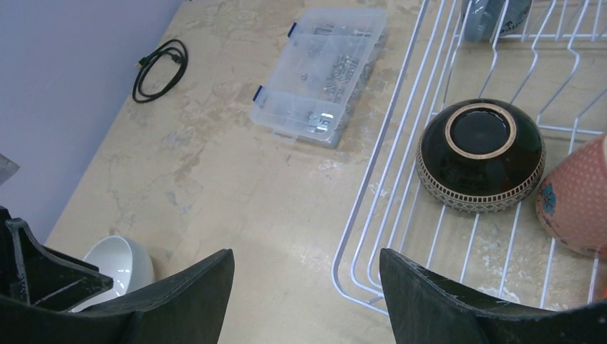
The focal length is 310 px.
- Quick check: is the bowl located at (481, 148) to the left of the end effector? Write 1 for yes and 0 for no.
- 0
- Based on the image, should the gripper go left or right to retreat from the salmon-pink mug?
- Left.
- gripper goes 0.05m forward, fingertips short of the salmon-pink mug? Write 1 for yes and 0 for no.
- 1
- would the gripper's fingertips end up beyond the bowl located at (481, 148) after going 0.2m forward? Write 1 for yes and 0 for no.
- 1
